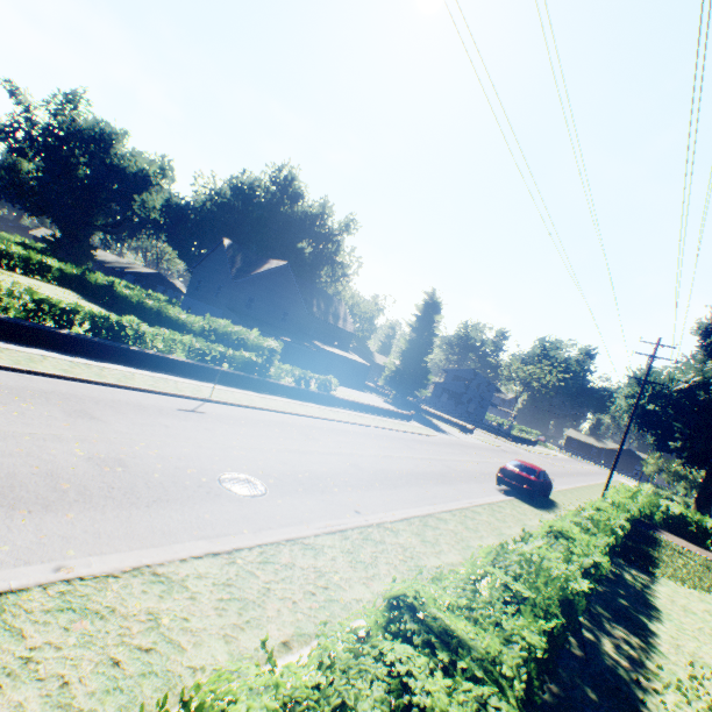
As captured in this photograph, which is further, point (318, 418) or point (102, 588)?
point (318, 418)

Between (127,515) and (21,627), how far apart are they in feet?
8.03

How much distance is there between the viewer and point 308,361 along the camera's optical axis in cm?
4416

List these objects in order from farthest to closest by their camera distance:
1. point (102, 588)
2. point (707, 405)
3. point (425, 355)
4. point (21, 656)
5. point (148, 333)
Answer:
point (425, 355) → point (707, 405) → point (148, 333) → point (102, 588) → point (21, 656)

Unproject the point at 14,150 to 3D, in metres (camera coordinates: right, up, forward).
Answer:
(-54.25, 32.61, 59.99)

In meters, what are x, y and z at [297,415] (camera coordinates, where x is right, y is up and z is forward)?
(-2.88, -2.96, 18.35)

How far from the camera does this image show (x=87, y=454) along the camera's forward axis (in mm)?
7423

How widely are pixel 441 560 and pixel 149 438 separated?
7488mm

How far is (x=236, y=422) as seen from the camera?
13311 millimetres

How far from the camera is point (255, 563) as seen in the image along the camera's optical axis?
578 cm

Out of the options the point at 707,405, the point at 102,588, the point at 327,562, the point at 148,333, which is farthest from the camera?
the point at 707,405

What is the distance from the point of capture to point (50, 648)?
3.50m

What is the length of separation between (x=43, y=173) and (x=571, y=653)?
293ft

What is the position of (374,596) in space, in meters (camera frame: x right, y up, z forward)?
(0.30, -3.91, 6.05)

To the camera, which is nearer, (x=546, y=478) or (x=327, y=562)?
(x=327, y=562)

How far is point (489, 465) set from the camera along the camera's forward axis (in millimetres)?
24985

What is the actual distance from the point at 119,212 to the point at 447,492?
84181 millimetres

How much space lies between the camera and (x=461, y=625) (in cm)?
326

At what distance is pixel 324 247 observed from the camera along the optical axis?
62.6 metres

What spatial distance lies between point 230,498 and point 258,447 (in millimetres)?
3816

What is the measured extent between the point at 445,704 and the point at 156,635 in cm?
335

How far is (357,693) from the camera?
94.9 inches

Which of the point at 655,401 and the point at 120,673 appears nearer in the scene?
the point at 120,673
